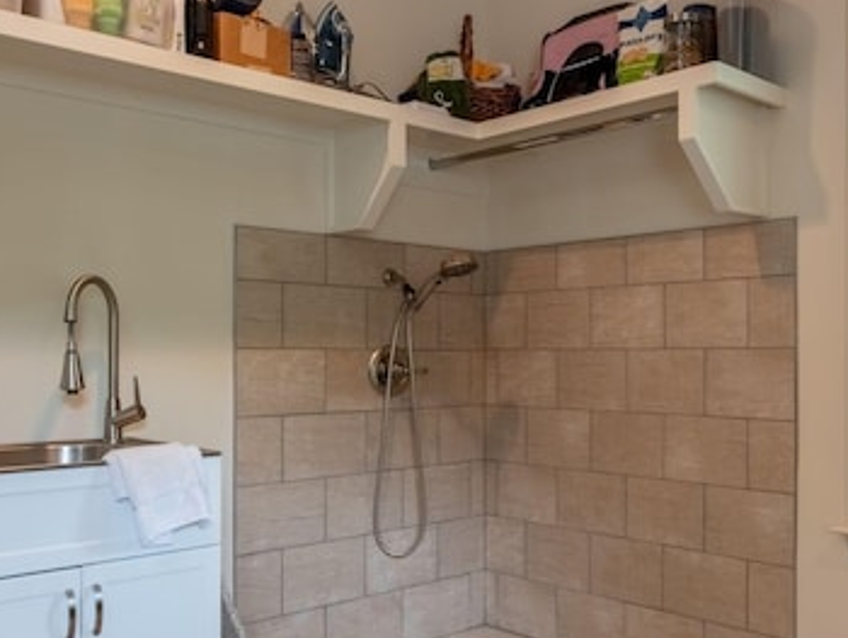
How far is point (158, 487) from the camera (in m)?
2.221
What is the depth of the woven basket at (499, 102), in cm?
320.3
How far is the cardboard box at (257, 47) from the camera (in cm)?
264.5
